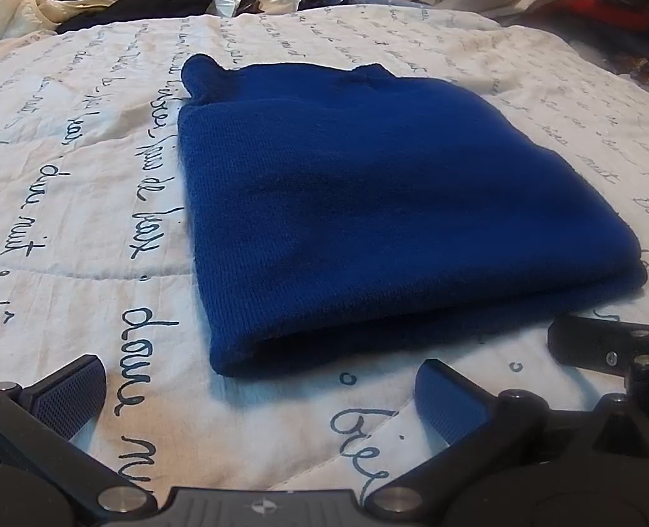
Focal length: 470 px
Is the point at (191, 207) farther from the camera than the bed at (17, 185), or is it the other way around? I think the bed at (17, 185).
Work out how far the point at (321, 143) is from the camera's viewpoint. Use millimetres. Maybe 225 millimeters.
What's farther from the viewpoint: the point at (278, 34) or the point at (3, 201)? The point at (278, 34) is further away.
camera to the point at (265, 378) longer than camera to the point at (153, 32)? no
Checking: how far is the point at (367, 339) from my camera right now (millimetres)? It's about 163 millimeters away.
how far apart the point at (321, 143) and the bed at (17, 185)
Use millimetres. They're about 182 millimeters apart.
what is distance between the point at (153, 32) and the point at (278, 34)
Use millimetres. About 192 millimeters apart.
